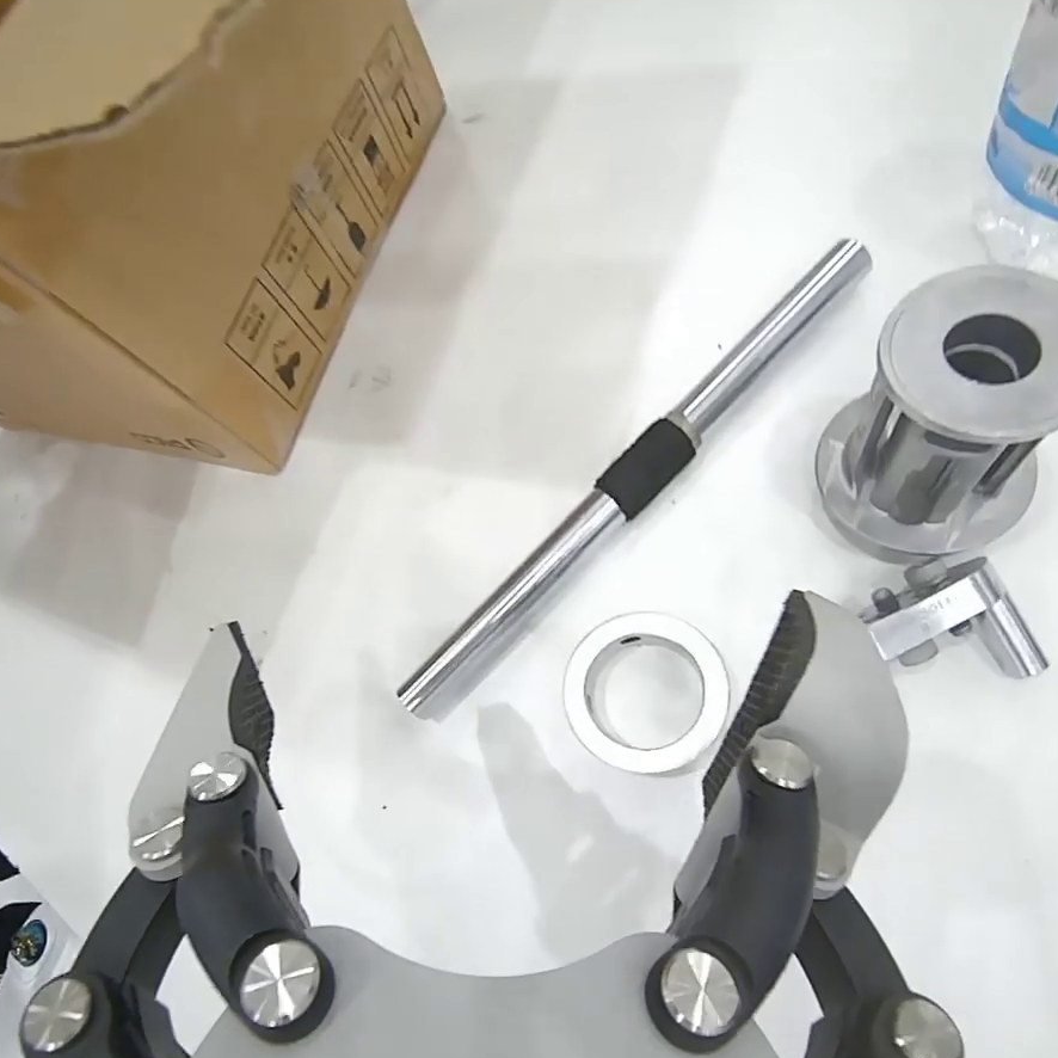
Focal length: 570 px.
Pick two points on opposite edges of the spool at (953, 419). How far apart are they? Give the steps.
Actual size ≈ 7.8 cm
Opposite edges: (870, 553), (1042, 278)
Apparent size = √((1042 - 870)² + (553 - 278)²) = 324 px
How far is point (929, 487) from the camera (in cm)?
14.1
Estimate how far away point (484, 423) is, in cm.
23.4
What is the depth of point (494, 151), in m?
0.279
